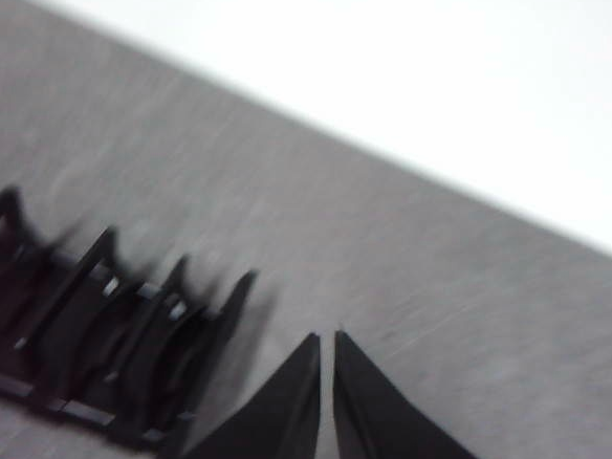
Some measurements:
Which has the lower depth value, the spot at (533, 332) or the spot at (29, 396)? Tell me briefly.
Going with the spot at (29, 396).
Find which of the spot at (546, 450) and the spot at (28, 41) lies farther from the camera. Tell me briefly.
Farther: the spot at (28, 41)
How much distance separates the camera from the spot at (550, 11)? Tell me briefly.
Estimated at 506 mm.
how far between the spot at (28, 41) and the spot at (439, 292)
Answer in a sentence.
It's about 571 mm.
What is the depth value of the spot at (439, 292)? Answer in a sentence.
The camera is 512 mm from the spot at (439, 292).
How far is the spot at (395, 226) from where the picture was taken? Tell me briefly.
568 mm.
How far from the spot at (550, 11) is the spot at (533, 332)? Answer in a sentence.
I'd say 352 mm.
